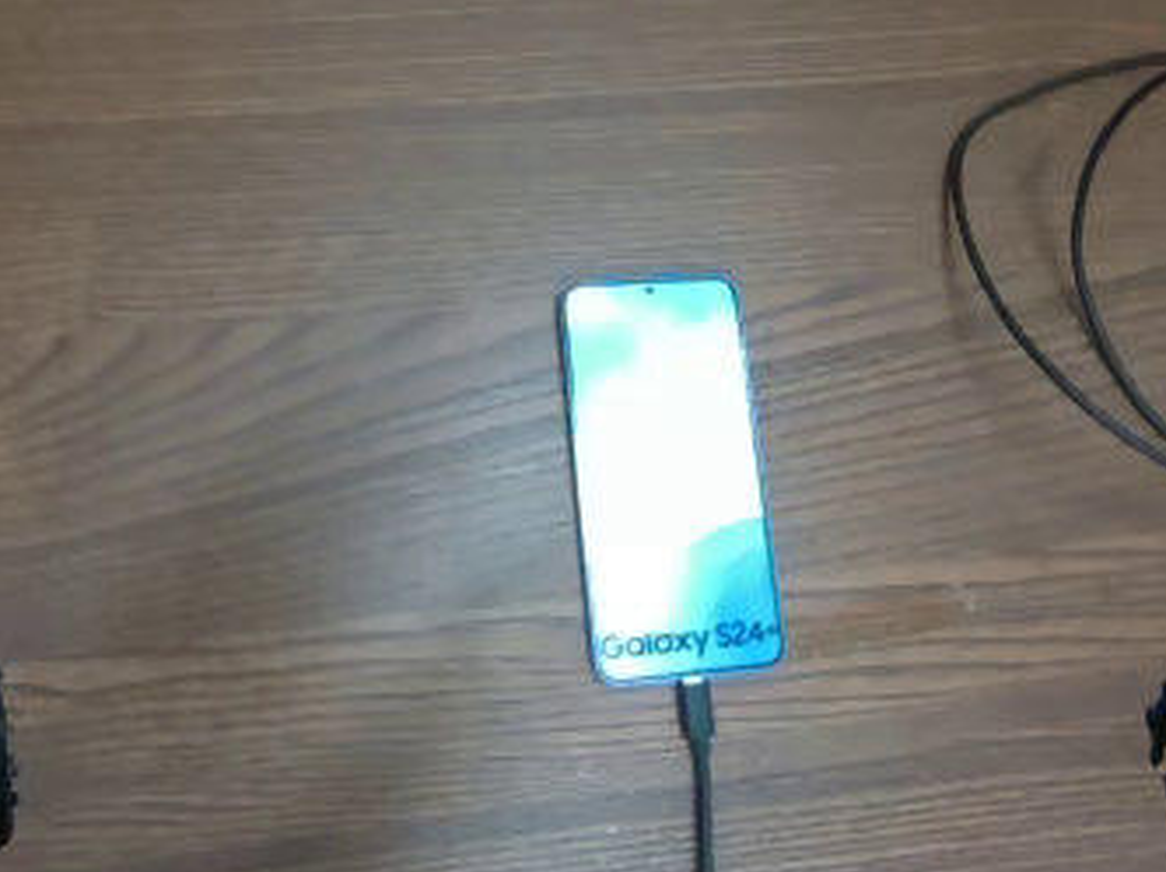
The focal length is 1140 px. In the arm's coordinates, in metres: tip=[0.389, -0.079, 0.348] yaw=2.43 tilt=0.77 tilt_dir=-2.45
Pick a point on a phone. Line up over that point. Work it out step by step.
Phone: pixel (670, 495)
Where the gripper would land: (393, 647)
Error right in the picture ≈ 0.106 m
Error up in the picture ≈ 0.059 m
Picture right, in the arm's axes = (cos(yaw), sin(yaw)) = (cos(2.43), sin(2.43)) = (-0.757, 0.653)
Picture up, in the arm's axes = (-sin(yaw), cos(yaw)) = (-0.653, -0.757)
Move = error right · picture right + error up · picture up = 0.106 · (-0.757, 0.653) + 0.059 · (-0.653, -0.757) = (-0.119, 0.025) m
Goal = tip + move = (0.389, -0.079) + (-0.119, 0.025) = (0.270, -0.054) m
Length of the move = √((-0.119)² + 0.025²) = 0.122 m
Lined up before moving (within 0.02 m)? 0.122 ≥ 0.02, so no
